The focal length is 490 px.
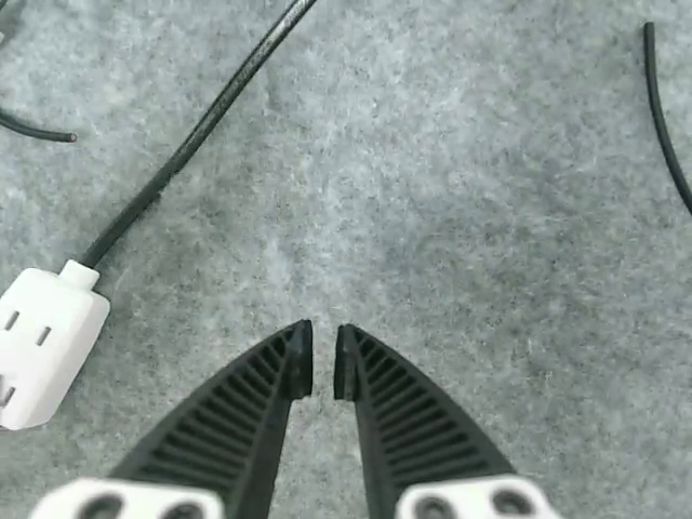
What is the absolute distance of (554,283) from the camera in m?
0.188

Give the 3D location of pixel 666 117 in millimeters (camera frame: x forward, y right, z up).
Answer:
(190, 126, 53)

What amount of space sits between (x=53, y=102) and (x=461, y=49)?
0.521ft

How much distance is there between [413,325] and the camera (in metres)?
0.188

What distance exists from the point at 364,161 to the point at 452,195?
36 millimetres

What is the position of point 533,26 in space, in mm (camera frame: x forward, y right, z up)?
(191, 75, 88)

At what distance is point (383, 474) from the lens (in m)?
0.084

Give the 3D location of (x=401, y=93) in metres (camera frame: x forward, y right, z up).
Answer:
(0.190, 0.024, 0.062)

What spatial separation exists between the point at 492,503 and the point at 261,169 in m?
0.145

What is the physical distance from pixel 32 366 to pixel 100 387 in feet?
0.082

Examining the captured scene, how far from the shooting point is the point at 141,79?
19.0cm

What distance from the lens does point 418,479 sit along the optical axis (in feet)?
0.266

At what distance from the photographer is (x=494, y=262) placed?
0.188 metres

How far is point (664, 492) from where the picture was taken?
0.186 metres

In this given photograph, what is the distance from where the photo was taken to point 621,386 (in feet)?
0.613

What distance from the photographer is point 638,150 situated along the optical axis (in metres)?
0.189

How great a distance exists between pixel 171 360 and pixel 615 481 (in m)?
0.175

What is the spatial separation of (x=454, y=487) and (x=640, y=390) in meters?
0.149
